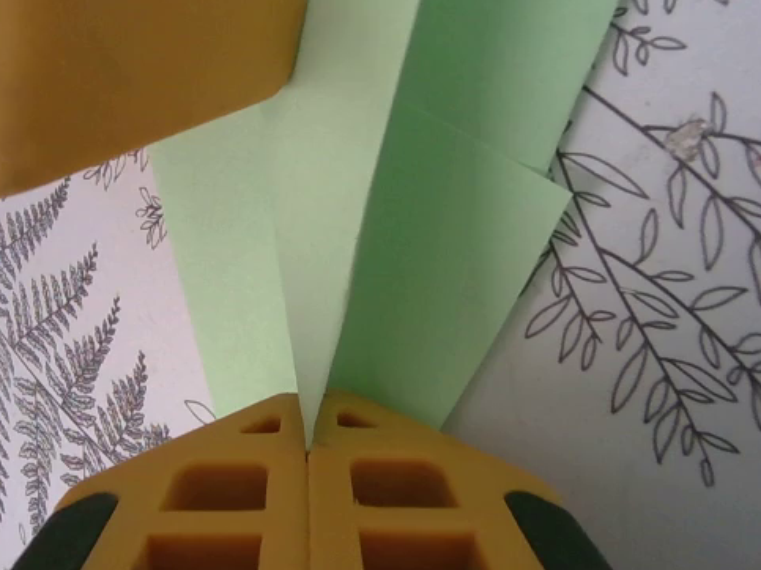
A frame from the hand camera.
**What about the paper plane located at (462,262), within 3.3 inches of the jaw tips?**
Yes.

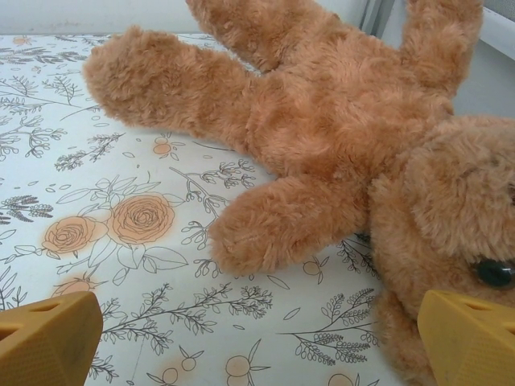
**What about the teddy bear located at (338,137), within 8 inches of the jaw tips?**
Yes.

